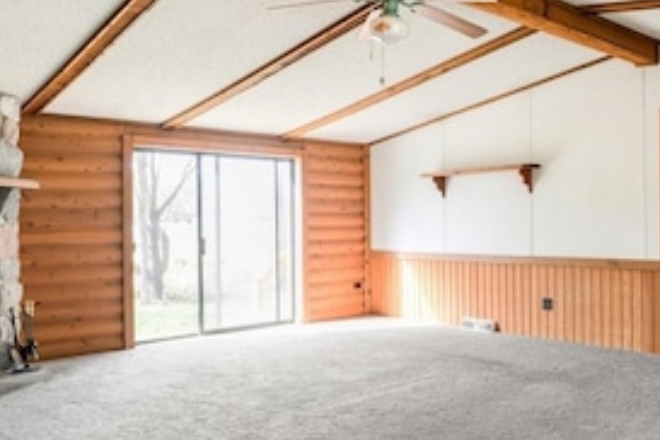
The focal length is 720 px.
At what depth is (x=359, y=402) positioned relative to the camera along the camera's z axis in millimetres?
4770

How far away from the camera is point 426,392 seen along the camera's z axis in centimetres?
492

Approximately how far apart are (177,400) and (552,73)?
4.34 m

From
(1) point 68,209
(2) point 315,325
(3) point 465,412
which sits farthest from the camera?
(2) point 315,325

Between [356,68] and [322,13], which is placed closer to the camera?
[322,13]

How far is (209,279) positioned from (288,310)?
1.02m

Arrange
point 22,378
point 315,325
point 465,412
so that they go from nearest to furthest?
point 465,412 → point 22,378 → point 315,325

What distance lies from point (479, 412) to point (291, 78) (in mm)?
3369

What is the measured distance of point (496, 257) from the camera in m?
7.49

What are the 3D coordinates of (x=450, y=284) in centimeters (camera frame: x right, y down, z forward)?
(140, 73, 807)

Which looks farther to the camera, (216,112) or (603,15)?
(216,112)

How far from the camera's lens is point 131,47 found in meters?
5.38

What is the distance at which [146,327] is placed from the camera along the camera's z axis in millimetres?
8741

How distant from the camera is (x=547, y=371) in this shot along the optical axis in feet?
17.8

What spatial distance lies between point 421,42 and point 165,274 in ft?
15.7

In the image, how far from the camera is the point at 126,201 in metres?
7.39

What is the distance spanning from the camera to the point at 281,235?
879 centimetres

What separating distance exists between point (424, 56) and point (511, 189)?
203cm

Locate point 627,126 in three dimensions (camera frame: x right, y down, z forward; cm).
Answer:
(271, -85, 618)

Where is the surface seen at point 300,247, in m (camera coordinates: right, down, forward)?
(-0.28, 0.33, 8.70)

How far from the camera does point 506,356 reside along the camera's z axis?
606 cm

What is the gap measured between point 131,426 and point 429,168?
4847 mm

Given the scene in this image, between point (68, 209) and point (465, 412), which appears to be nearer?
point (465, 412)
